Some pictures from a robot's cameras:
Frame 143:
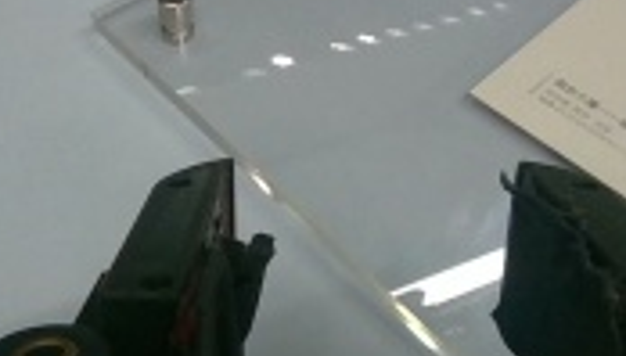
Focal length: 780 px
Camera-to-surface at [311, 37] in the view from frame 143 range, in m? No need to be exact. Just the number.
0.20

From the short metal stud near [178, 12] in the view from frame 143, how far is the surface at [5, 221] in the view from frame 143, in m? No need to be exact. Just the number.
0.07

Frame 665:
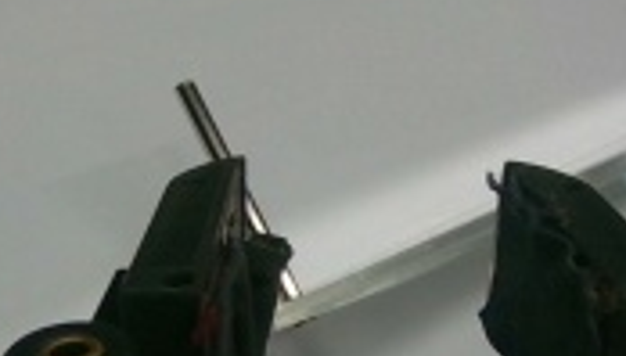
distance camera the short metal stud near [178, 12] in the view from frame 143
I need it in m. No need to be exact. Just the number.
0.19

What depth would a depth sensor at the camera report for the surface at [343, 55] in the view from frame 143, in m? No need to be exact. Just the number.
0.19

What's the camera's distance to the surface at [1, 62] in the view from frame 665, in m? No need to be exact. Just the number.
0.27

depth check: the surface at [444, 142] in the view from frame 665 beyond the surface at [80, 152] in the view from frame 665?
yes

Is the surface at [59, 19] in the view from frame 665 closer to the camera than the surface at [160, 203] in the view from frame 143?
no

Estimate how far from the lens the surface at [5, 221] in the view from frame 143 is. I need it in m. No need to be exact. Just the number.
0.16

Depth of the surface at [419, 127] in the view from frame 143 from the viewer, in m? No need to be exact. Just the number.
0.18

